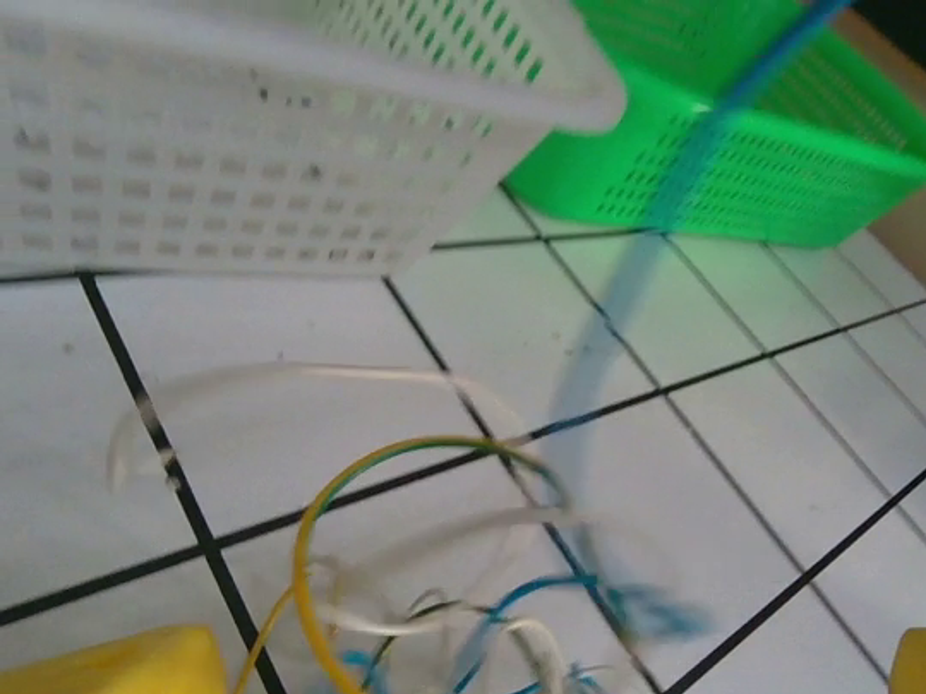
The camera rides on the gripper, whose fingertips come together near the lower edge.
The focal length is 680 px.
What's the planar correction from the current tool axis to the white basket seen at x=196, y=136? Aligning the claw with the white basket seen at x=196, y=136 in the end effector's frame takes 8.7 centimetres left and 6.0 centimetres up.
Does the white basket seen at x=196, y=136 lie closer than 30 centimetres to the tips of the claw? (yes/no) Yes
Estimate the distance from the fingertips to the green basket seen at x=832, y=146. Distance from the claw tips to the green basket seen at x=832, y=146 is estimated at 32.6 centimetres.
